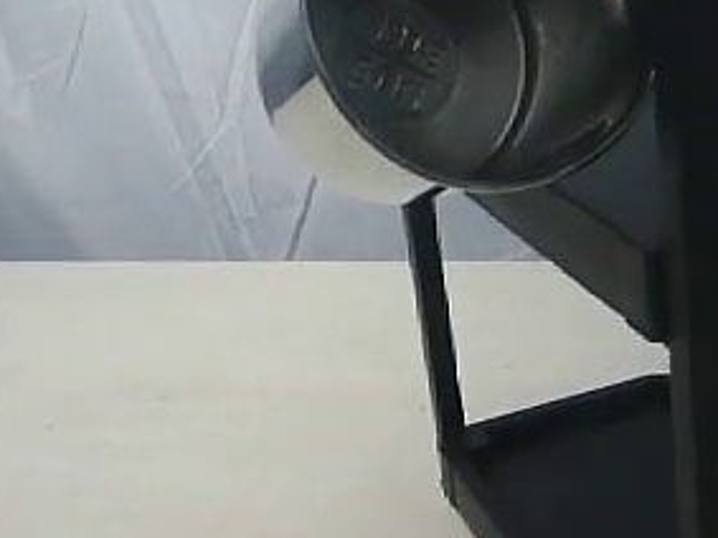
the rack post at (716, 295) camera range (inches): 10.1
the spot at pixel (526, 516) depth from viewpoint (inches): 18.7
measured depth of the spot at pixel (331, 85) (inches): 9.9
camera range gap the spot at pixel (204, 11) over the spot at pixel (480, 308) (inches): 6.0
